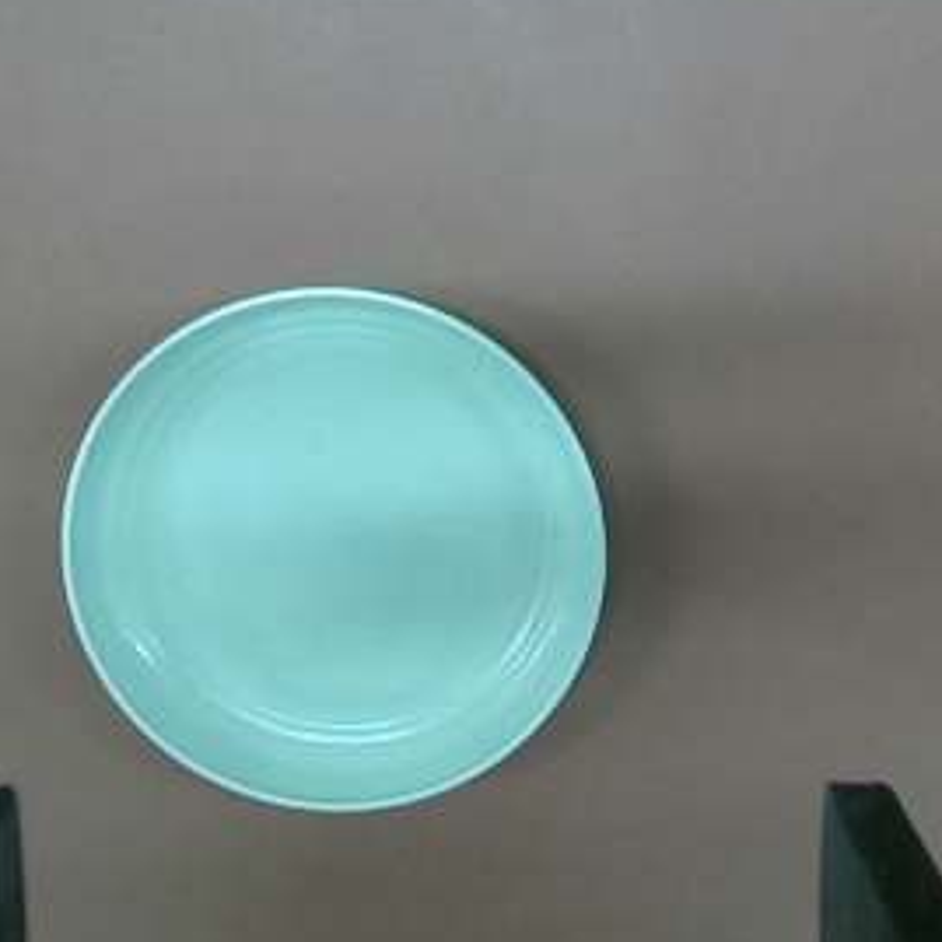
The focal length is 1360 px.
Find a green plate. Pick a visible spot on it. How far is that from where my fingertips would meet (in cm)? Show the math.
Where the fingertips would meet: at (426, 815), depth ≈ 16.4 cm
Green plate: at (334, 513), depth ≈ 51.0 cm
Forward = object depth - fingertip depth = 51.0 - 16.4 = 34.6 cm
Right of the fingertips ≈ -5.6 cm
Down from the fingertips ≈ 1.7 cm
Total distance = sqrt(forward^2 + right^2 + down^2) = sqrt(34.6^2 + (-5.6)^2 + 1.7^2) = 35.1 cm
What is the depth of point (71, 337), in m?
0.509
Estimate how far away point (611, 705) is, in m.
0.525
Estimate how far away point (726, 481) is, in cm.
51.4
